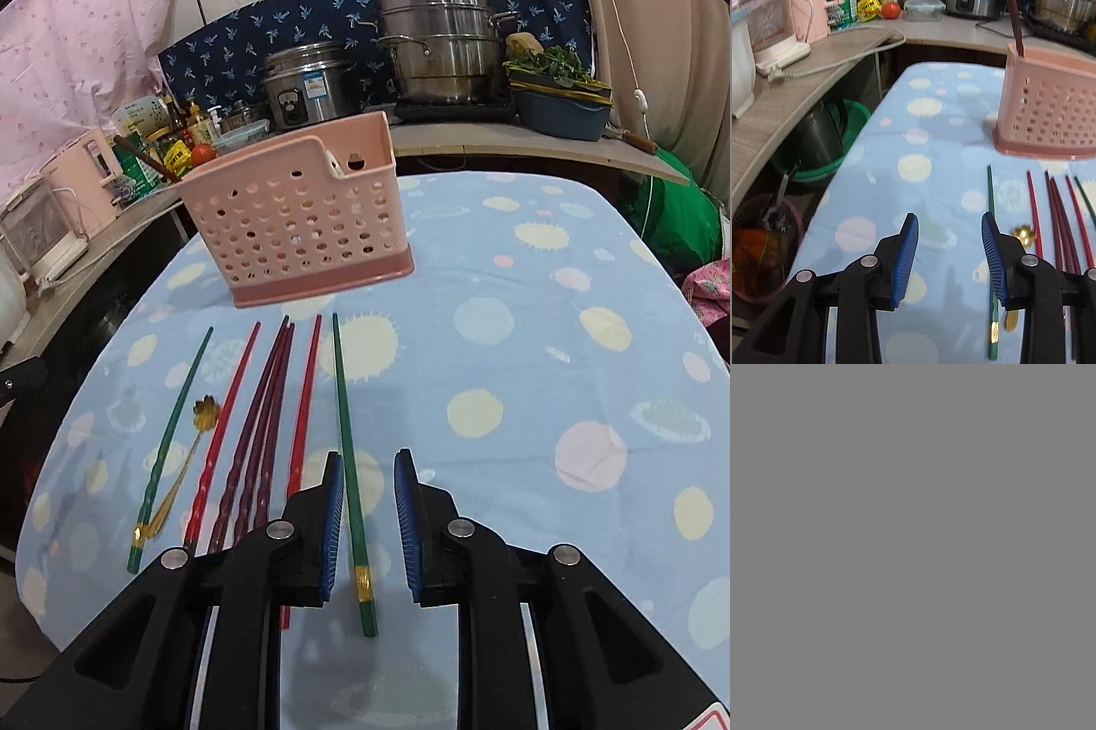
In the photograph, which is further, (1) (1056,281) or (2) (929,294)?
(2) (929,294)

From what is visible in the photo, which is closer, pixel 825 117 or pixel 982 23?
pixel 825 117

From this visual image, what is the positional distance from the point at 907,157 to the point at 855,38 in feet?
1.34

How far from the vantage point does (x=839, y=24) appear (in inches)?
24.04

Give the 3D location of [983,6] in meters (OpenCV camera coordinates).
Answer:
(0.241, -0.658, 0.626)

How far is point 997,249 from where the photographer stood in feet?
0.28

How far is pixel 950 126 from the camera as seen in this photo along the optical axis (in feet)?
1.15

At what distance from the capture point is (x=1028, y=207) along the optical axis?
24.9 cm

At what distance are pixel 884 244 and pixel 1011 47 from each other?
10.55 inches

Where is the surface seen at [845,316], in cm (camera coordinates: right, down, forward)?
(-2.2, 4.0, 5.7)

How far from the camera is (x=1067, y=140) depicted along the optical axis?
0.26 m

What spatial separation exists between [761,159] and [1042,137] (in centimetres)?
38.0

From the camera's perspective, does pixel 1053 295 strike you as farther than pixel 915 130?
No

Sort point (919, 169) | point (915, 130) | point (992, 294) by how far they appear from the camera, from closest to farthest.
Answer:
1. point (992, 294)
2. point (919, 169)
3. point (915, 130)

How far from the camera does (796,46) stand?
0.44 meters

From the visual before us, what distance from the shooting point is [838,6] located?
550 mm

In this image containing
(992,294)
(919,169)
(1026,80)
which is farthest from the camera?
(919,169)

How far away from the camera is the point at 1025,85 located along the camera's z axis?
21.8 cm

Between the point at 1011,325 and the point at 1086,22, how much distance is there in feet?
3.08

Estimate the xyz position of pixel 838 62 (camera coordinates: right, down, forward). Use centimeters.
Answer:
(-16.2, -23.5, 39.2)

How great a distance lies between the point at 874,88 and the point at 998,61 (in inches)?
15.82

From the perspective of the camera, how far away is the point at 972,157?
306 mm

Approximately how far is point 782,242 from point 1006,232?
1.527ft
